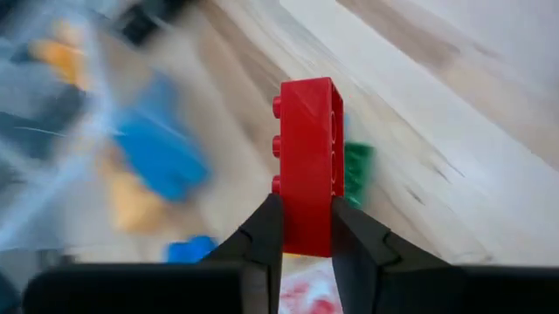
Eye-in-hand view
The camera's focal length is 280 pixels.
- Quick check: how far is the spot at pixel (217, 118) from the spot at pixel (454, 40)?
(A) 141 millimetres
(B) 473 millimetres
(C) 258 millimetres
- (C)
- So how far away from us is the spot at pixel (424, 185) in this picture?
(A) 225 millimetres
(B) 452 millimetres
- (A)
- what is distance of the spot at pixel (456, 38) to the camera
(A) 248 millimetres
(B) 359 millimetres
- (A)
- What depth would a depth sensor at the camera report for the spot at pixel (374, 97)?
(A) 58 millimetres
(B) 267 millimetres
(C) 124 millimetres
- (B)
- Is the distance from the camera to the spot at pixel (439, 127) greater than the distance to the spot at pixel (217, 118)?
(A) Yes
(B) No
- (B)
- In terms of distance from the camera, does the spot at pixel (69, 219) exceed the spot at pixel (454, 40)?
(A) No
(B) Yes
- (B)
